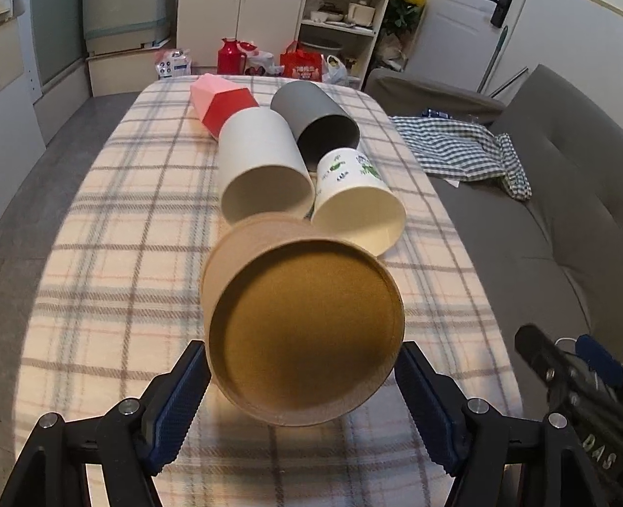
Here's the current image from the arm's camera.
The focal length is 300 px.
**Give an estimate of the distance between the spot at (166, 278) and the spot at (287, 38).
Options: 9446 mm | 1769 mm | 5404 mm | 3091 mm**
1769 mm

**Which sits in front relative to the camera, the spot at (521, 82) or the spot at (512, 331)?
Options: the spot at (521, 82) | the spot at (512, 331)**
the spot at (512, 331)

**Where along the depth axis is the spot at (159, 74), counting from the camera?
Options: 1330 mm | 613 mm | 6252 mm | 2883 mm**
1330 mm

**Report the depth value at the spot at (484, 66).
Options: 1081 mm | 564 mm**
1081 mm

